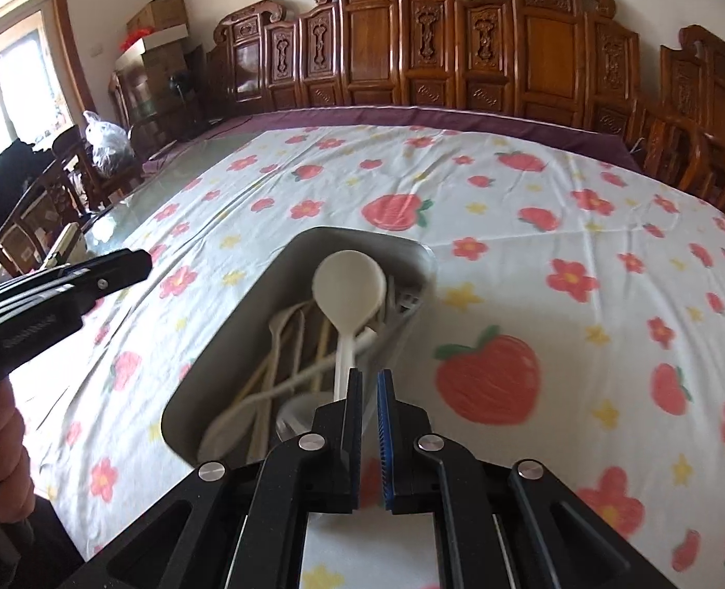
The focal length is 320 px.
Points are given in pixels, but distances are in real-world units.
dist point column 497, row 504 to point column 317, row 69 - 1548 mm
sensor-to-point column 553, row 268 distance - 272 mm
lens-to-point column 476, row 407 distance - 198 mm
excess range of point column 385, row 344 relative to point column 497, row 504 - 173 mm
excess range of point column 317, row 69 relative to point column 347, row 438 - 1080 mm
